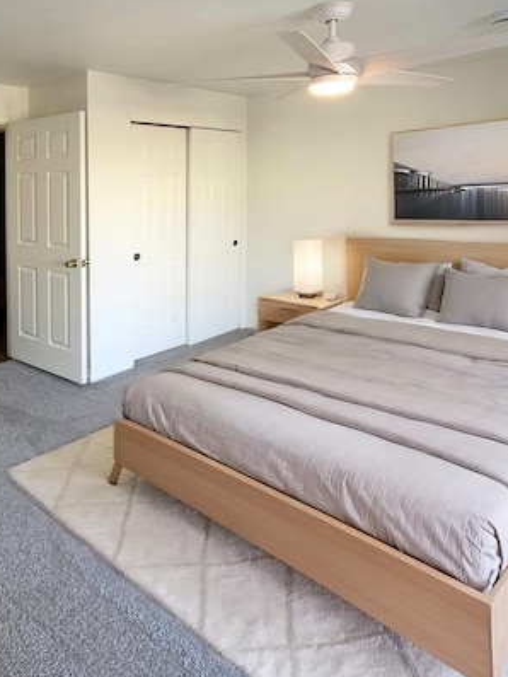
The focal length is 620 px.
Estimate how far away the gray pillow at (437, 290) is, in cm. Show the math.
Edges: (445, 263), (431, 311)
Actual size ≈ 34.3 cm
Size in pixels = √((445 − 431)² + (311 − 263)²) = 50 px
Distance from the camera = focal length × actual size / size in pixels = 620 × 34.3 / 50 = 425.3 cm
